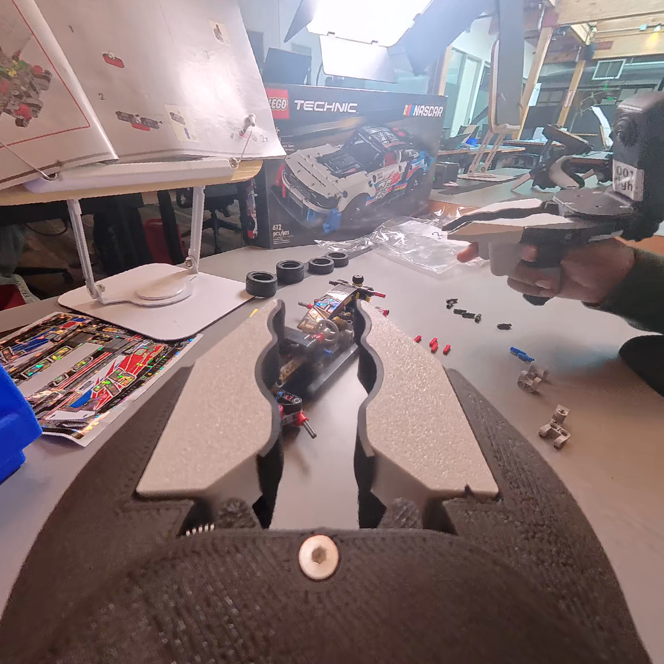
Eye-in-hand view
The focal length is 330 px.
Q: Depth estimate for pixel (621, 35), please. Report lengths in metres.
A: Depth: 4.837 m.
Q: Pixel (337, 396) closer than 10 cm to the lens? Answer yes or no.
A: no
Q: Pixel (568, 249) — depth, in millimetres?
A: The camera is 318 mm from pixel (568, 249).
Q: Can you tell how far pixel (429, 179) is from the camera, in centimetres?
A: 72.8 cm or so.
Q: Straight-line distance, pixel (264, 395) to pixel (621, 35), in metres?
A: Close to 7.577 m.
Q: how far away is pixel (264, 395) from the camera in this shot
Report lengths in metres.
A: About 0.084 m from the camera.
